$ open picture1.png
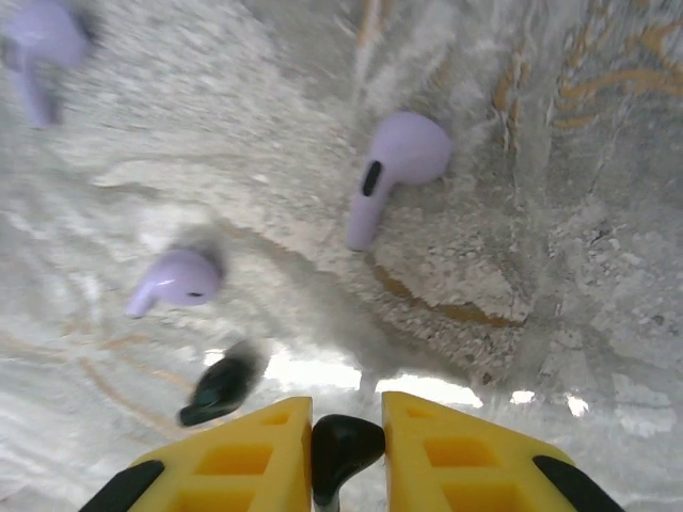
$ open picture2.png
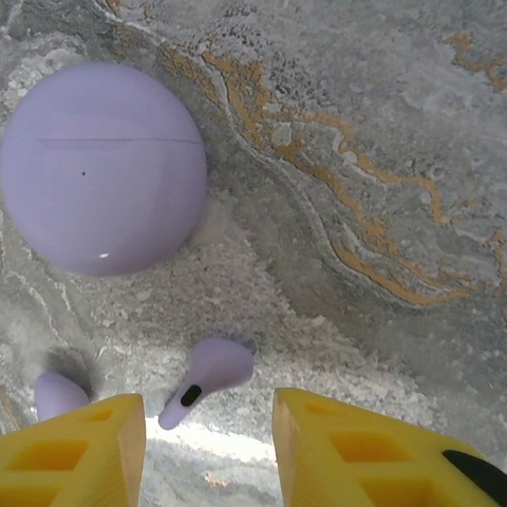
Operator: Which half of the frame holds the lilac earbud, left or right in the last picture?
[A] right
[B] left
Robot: B
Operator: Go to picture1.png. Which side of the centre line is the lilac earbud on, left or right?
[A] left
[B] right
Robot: A
